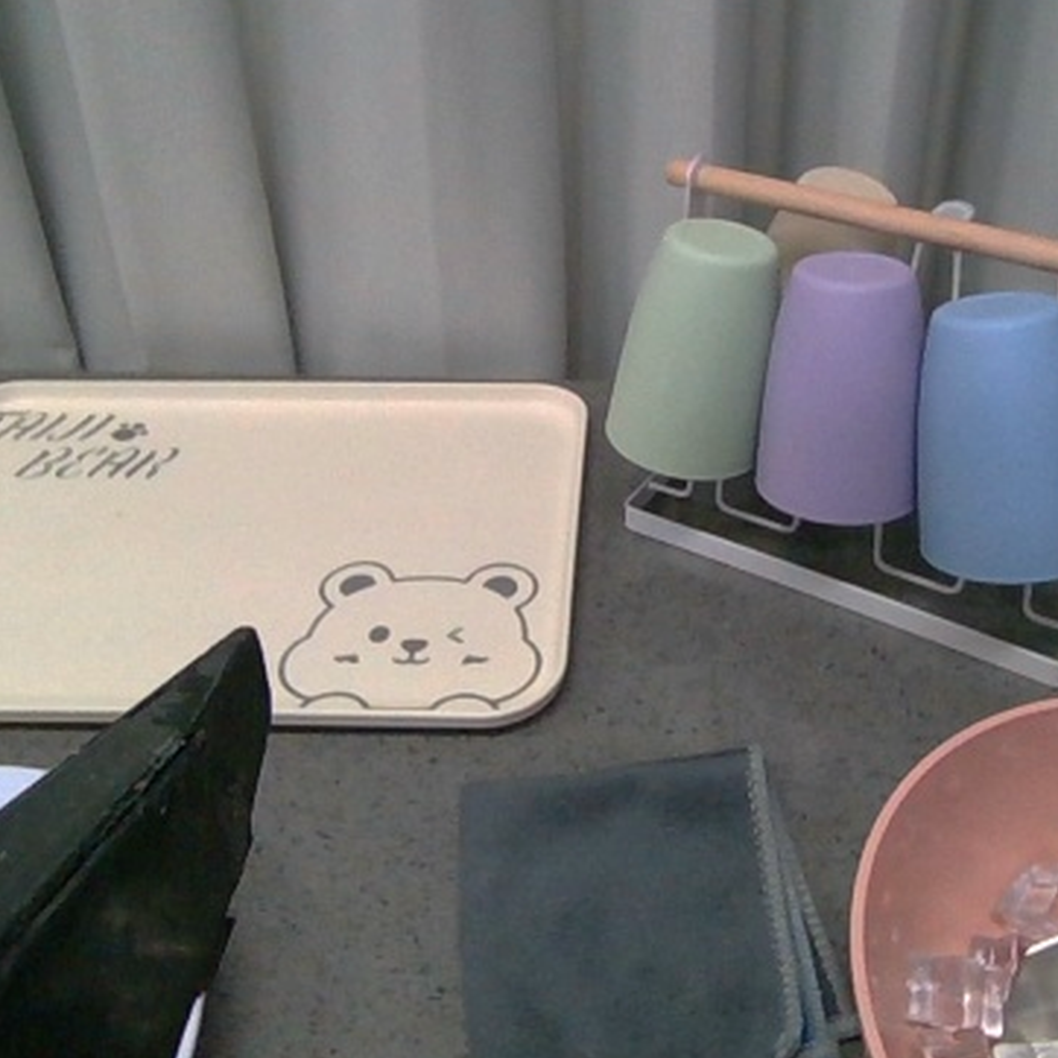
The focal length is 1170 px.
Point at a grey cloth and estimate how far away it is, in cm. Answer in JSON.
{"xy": [644, 945], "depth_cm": 39.5}
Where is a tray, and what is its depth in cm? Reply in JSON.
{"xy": [65, 536], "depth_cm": 60.4}
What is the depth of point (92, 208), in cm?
70.7
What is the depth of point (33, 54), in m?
0.663
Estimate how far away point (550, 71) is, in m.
0.667
